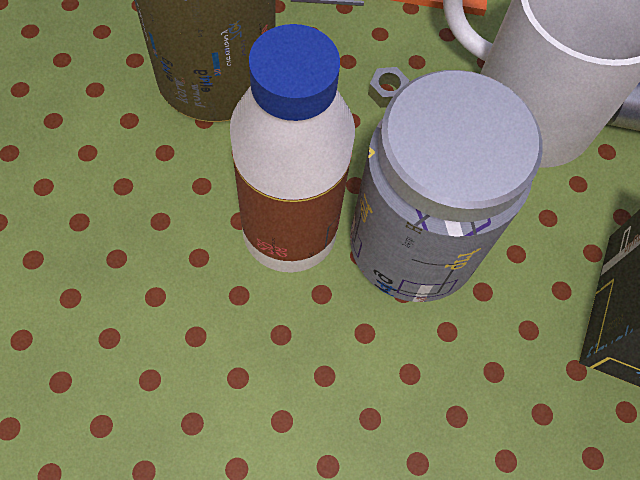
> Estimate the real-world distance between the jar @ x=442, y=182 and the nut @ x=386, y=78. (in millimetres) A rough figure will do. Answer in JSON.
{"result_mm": 155}
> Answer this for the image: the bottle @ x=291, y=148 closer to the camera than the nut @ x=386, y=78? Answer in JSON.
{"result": true}
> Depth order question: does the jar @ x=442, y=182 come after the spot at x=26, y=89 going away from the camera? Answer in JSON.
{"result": false}
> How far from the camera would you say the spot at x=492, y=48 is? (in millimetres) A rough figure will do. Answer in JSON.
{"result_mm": 342}
